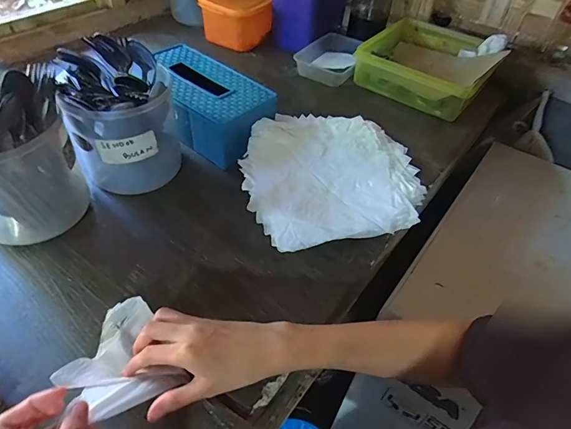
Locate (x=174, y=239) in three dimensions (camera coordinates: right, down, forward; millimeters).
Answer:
(-144, 33, 506)

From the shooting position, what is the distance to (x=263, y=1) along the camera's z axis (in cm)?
86.6

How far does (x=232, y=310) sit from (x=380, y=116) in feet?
1.590

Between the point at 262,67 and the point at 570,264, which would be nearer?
the point at 570,264

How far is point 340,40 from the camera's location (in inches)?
35.12

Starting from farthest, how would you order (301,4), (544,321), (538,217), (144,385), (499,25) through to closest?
(499,25), (301,4), (538,217), (544,321), (144,385)

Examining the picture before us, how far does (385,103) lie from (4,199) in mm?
640

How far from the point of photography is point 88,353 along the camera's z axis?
1.287 feet

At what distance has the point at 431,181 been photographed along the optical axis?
621mm

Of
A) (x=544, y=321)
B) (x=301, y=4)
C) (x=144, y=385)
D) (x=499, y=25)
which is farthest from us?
(x=499, y=25)

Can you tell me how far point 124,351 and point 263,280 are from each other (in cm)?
16.8

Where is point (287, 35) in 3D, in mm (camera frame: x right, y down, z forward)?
(3, -400, 872)

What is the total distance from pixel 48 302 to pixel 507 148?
34.88 inches

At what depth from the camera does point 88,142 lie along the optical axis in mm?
488

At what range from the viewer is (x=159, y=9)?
970 mm

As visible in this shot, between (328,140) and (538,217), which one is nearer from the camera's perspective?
(328,140)

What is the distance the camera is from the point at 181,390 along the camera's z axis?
1.110ft

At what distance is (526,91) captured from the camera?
0.802 meters

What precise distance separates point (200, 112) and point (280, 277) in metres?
0.267

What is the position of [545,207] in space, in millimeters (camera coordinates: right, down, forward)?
(509, -13, 761)

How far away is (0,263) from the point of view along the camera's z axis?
1.510 feet

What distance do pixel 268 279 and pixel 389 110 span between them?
44.3 cm

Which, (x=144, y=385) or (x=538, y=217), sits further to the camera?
(x=538, y=217)
